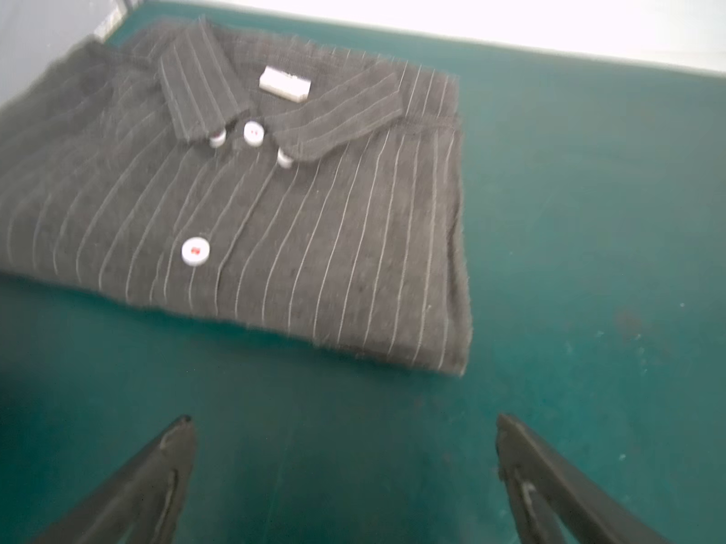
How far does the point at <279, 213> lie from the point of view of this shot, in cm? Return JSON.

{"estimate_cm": 16.1}

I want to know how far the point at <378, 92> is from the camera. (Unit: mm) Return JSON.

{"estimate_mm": 207}

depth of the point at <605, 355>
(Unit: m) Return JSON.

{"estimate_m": 0.167}

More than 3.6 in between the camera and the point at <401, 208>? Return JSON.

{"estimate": true}

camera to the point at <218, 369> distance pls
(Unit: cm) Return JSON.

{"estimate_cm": 14.1}

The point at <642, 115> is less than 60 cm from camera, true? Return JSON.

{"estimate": true}

